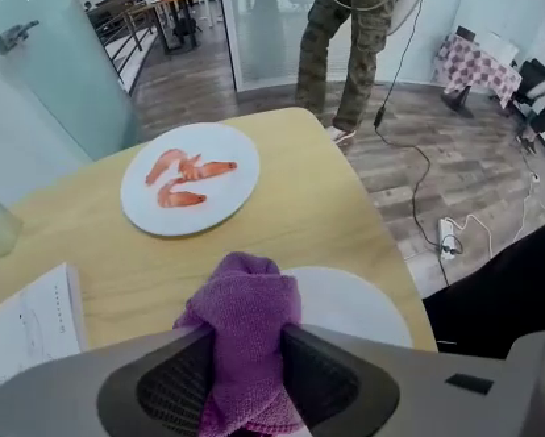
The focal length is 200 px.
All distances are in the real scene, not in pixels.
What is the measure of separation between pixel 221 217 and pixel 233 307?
0.093 meters

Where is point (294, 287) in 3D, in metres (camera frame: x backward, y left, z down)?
(-0.104, -0.012, 0.037)

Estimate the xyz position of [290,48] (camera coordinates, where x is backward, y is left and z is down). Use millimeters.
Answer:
(-1358, -181, -1389)

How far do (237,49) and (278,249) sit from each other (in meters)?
1.740

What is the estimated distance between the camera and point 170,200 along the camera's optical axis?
0.179 metres

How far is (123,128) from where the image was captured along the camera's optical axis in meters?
1.079

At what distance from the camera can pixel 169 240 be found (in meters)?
0.165

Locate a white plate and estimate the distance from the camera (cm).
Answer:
(358, 306), 13.8 cm

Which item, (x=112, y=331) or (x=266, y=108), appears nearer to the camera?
(x=112, y=331)

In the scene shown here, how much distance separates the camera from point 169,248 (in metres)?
0.161

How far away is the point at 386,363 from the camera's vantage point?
0.052 metres

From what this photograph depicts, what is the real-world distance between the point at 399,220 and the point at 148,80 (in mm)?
2747

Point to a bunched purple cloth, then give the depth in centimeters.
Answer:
(244, 334), 8.6 centimeters

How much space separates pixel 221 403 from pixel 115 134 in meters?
1.442

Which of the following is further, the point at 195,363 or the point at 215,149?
the point at 215,149

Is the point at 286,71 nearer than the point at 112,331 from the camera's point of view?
No

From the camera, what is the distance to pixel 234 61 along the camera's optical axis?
4.374 ft

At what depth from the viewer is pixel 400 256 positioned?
0.167m

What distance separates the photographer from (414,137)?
4.537 ft
